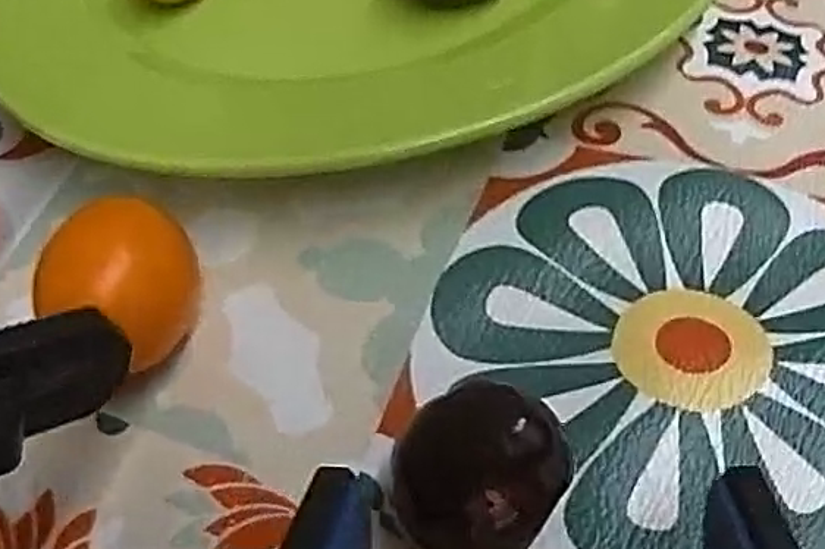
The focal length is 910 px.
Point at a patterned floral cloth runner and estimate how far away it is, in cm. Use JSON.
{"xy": [673, 353], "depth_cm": 16.4}
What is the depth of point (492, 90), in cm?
18.2
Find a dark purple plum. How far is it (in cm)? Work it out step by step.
Pixel: (482, 477)
Endpoints: (406, 429), (546, 520)
Apparent span = sqrt((546 - 406)^2 + (520 - 429)^2) = 167 px
True span: about 2.5 cm
Depth = focal length * true span / apparent span = 910 * 2.5 / 167 = 13.6 cm
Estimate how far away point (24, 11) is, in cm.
21.1
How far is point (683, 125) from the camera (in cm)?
20.2
